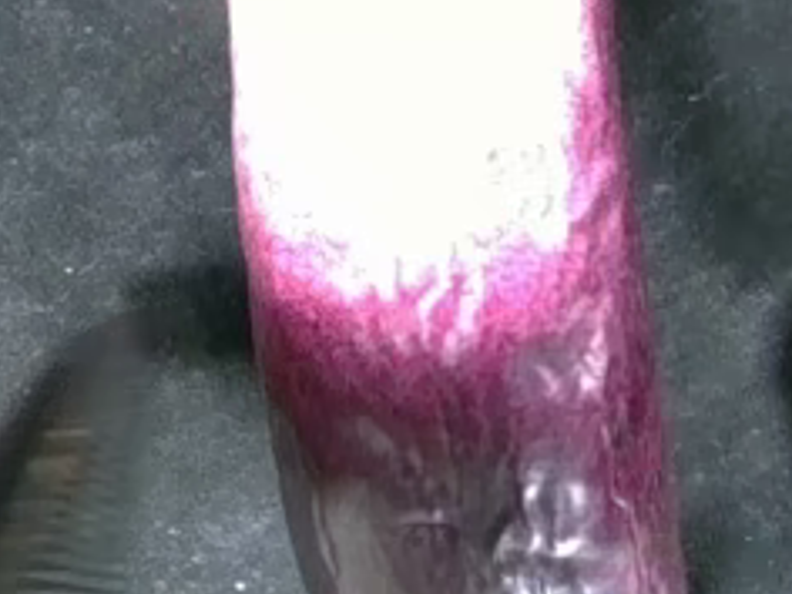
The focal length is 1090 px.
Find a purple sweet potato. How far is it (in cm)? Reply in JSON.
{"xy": [434, 179], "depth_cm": 8.1}
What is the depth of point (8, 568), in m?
0.084
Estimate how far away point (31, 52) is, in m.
0.109
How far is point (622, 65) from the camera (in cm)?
11.1
